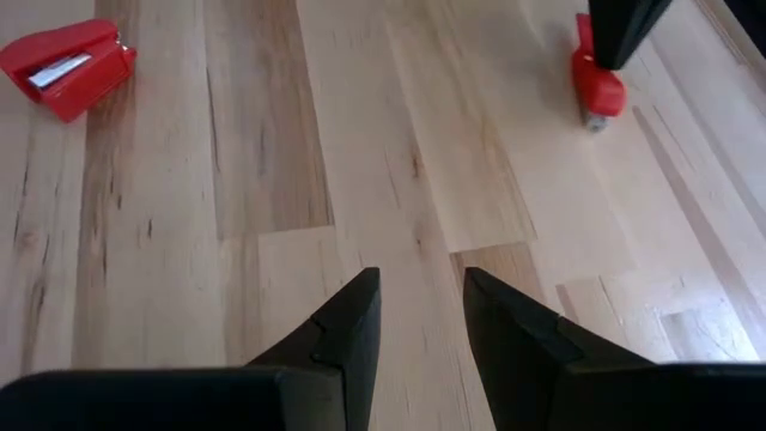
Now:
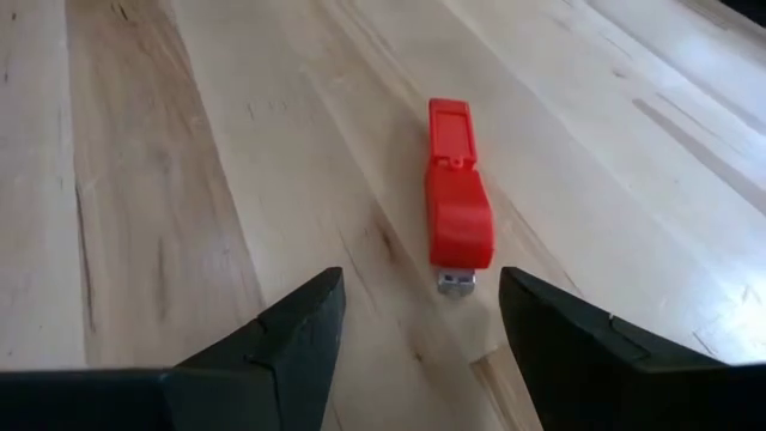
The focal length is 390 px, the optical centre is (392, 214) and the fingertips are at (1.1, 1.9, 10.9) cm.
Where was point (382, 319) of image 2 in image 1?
[400, 211]
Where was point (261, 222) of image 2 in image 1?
[332, 130]
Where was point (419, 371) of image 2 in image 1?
[417, 250]
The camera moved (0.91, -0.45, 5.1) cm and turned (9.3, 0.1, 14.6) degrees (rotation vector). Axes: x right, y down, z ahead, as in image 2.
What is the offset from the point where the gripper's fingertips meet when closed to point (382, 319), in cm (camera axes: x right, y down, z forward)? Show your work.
Same point in image 1: (400, 211)
Lens distortion: small
Corrected for the turn = (400, 211) rotated by (-9.3, -0.1, -14.6) degrees = (406, 272)
Disparity in y = 272 − 319 = -47 px
Pixels from centre = 272 − 214 = 58 px
Depth = (focal length × move down − pixels from centre × move ahead) ÷ disparity = (390 × (-0.45) − 58 × 5.1) ÷ (-47) = (-175.5 − 295.8) ÷ (-47) = -471.3 ÷ (-47) = 10.0 cm
Right of the camera = (x − centre x) × depth ÷ focal length = (382 − 392) × 10.0 ÷ 390 = -0.3 cm
Down from the camera = (y − centre y) × depth ÷ focal length = (319 − 214) × 10.0 ÷ 390 = 2.7 cm
Offset = (right, down, depth) − fingertips = (-0.3, 2.7, 10.0) − (1.1, 1.9, 10.9) = (-1.4, 0.8, -0.9) cm
Between the fingers? yes
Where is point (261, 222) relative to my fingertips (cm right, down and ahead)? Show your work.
Same point in image 1: (332, 130)
Lens distortion: small
Corrected for the turn = (332, 130) rotated by (-9.3, -0.1, -14.6) degrees = (321, 211)
Disparity in x = 321 − 261 = 60 px
Pixels from centre = 321 − 392 = -71 px
Depth = (focal length × move right − pixels from centre × move ahead) ÷ disparity = (390 × 0.91 − (-71) × 5.1) ÷ 60 = (354.9 − (-362.1)) ÷ 60 = 717 ÷ 60 = 11.9 cm
Right of the camera = (x − centre x) × depth ÷ focal length = (261 − 392) × 11.9 ÷ 390 = -4.0 cm
Down from the camera = (y − centre y) × depth ÷ focal length = (222 − 214) × 11.9 ÷ 390 = 0.2 cm
Offset = (right, down, depth) − fingertips = (-4.0, 0.2, 11.9) − (1.1, 1.9, 10.9) = (-5.1, -1.7, 1.0) cm
Between the fingers? no
